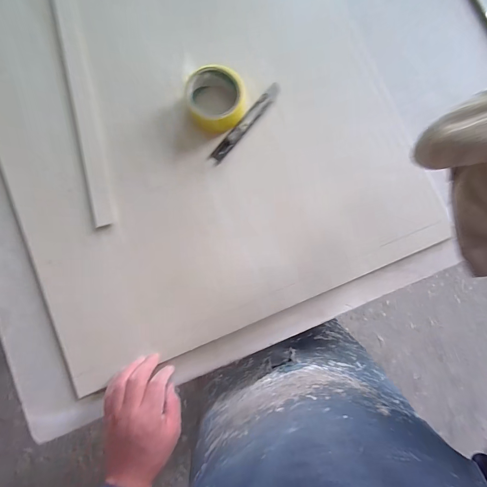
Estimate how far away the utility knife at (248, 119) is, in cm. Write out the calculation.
Edges: (279, 86), (213, 160)
Physical span parallel to the image plane: about 15.9 cm
Span in the image = sqrt((279 - 213)^2 + (160 - 86)^2) = 99 px
Focal length: about 300 px
Depth = focal length * physical span / span in the image = 300 * 15.9 / 99 = 48.2 cm
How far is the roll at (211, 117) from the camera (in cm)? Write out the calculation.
Edges: (215, 65), (215, 135)
Physical span parallel to the image plane: about 10.7 cm
Span in the image = 135 - 65 = 70 px
Depth = focal length * physical span / span in the image = 300 * 10.7 / 70 = 45.9 cm
